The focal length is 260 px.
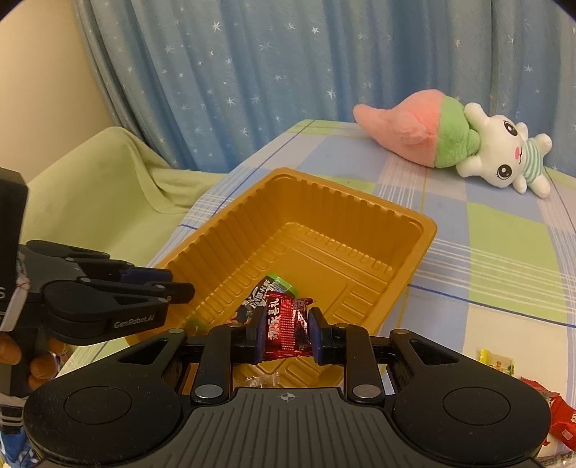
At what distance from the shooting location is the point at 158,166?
1.103 metres

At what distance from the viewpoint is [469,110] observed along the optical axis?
1.019 ft

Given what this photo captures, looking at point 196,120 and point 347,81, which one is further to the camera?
point 196,120

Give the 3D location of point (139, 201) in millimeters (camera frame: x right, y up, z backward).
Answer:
(-676, 219, -1084)

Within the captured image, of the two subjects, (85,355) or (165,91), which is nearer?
(85,355)

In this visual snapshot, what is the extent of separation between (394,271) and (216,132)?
3.073 ft

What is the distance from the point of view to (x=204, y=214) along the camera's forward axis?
1.388 ft

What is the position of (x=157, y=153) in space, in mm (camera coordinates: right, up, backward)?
(-618, 458, -1119)

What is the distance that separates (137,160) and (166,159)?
0.503 ft

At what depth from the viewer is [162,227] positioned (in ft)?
3.357

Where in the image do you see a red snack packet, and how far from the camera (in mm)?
(286, 326), 133 mm

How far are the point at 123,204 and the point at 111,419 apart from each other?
1.223 m

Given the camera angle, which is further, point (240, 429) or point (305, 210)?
point (305, 210)

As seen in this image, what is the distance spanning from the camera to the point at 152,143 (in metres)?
1.085

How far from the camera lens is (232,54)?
63.1 centimetres

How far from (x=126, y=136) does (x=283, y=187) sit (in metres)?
1.047

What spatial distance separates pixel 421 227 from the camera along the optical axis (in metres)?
0.238

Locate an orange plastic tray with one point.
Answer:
(414, 230)

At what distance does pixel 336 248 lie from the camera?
1.042ft
